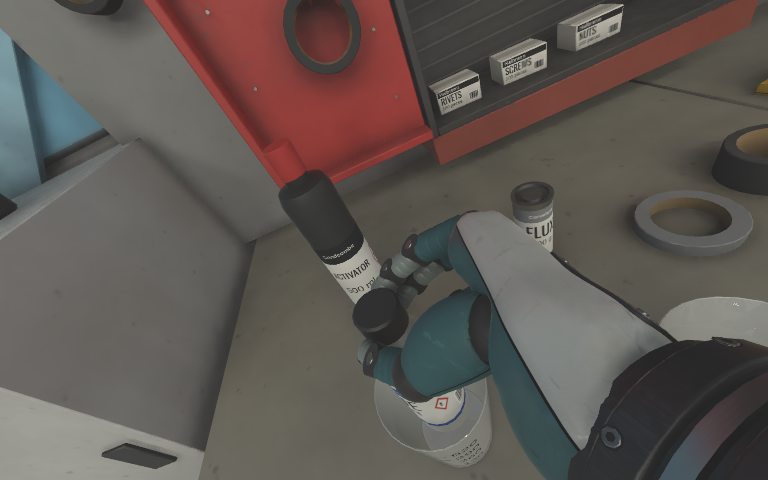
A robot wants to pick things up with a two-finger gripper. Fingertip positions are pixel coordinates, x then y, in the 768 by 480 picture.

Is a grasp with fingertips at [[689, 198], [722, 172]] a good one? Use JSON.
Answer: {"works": false, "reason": "finger_hits_object"}

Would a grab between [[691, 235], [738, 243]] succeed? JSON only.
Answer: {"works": false, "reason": "too_narrow"}

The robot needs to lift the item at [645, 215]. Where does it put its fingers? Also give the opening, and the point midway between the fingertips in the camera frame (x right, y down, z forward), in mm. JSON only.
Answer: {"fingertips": [[712, 229], [761, 238]], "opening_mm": 40, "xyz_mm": [432, -8, 357]}

